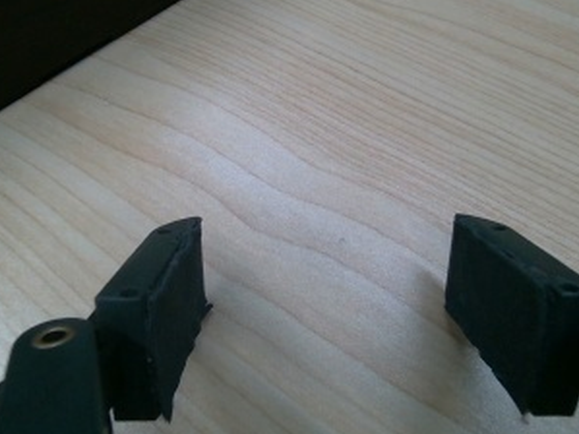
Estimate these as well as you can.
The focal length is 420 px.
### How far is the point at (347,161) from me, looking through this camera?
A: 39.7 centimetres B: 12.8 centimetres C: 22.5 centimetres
B

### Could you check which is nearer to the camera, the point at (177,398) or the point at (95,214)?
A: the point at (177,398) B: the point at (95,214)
A

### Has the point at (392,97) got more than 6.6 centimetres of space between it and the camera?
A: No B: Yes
B

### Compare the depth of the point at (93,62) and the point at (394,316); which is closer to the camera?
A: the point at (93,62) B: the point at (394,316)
B

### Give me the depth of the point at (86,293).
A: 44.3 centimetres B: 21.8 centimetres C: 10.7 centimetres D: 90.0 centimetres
C

